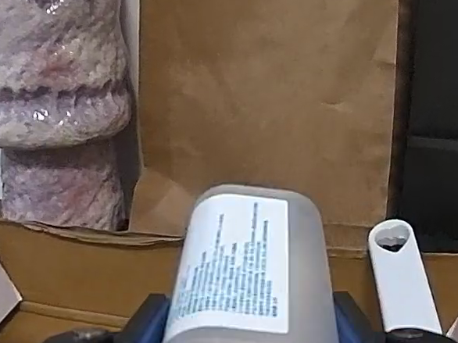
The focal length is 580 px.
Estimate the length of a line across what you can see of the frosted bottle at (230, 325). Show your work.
Physical span ~ 3.5 cm
Endpoints: (167, 325), (335, 325)
Span in the image = 335 - 167 = 168 px
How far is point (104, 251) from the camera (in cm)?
34.6
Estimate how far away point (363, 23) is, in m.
0.376
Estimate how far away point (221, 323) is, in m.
0.113
